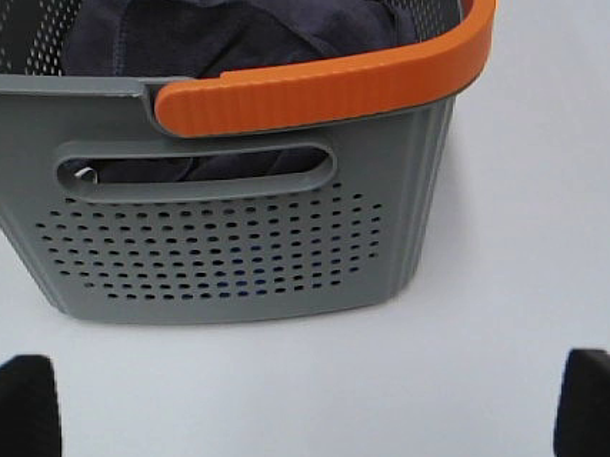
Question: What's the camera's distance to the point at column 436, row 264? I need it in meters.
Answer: 0.443 meters.

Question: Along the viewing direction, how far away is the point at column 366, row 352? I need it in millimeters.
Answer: It's about 405 millimeters away.

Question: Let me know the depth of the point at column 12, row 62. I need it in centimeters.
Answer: Its depth is about 42.6 centimeters.

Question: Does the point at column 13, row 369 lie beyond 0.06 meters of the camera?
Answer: yes

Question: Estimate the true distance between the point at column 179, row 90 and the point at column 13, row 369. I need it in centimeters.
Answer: 16.8 centimeters or so.

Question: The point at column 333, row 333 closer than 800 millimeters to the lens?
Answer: yes

